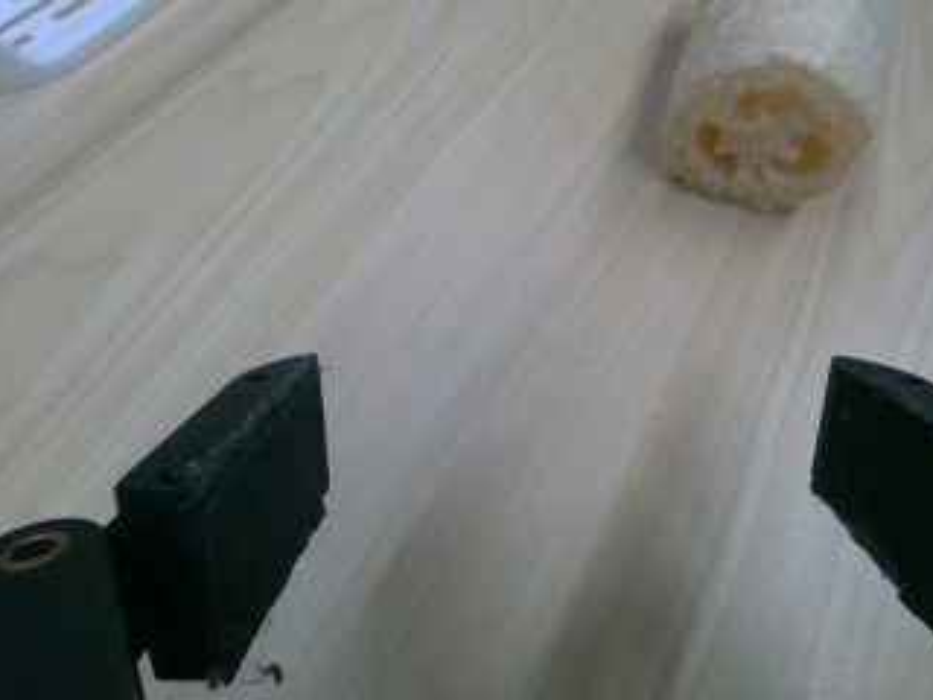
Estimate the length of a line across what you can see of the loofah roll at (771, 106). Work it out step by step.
Actual span ≈ 4.3 cm
Endpoints: (672, 106), (876, 106)
Apparent span = 876 - 672 = 204 px
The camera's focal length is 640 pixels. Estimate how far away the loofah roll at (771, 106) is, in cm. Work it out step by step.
Depth = focal length × actual span / apparent span = 640 × 4.3 / 204 = 13.5 cm
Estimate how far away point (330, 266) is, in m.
0.16
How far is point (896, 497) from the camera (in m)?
0.08
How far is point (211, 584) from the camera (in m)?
0.07
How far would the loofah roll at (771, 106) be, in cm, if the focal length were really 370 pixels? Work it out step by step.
Depth = focal length × actual span / apparent span = 370 × 4.3 / 204 = 7.8 cm
